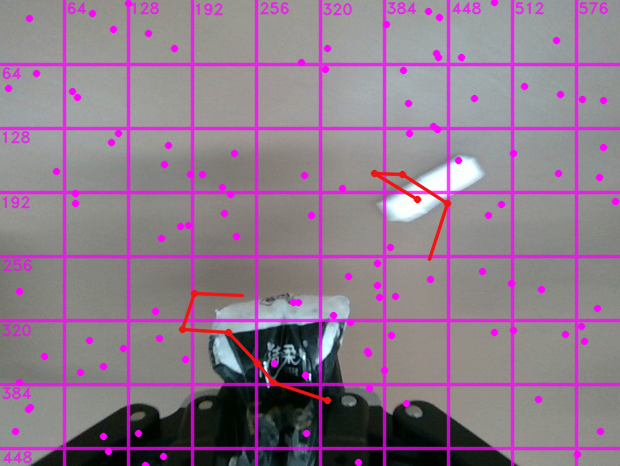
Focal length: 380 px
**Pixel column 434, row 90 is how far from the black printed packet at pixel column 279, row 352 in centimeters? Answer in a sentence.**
The distance from the black printed packet at pixel column 279, row 352 to pixel column 434, row 90 is 24.0 cm.

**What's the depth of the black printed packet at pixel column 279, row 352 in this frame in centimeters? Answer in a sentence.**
In this image, the depth of the black printed packet at pixel column 279, row 352 is roughly 11.4 cm.

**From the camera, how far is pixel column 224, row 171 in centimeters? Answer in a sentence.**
By my estimate, pixel column 224, row 171 is 30.5 cm from the camera.

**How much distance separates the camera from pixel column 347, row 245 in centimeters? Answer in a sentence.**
Looking through the camera, pixel column 347, row 245 is about 31.6 cm away.

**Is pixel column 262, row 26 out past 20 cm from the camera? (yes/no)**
Yes.

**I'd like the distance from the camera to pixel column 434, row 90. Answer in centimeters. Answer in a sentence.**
The camera is separated from pixel column 434, row 90 by 27.8 cm.

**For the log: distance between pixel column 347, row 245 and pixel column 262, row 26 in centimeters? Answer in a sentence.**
The distance separating pixel column 347, row 245 and pixel column 262, row 26 is roughly 17.9 cm.

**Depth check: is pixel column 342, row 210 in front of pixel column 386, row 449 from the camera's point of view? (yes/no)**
No.

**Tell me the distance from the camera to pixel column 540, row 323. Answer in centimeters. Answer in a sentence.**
From the lens, pixel column 540, row 323 is about 32.3 cm away.

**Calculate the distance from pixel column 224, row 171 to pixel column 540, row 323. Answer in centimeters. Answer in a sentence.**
distance from pixel column 224, row 171 to pixel column 540, row 323 is roughly 30.0 cm

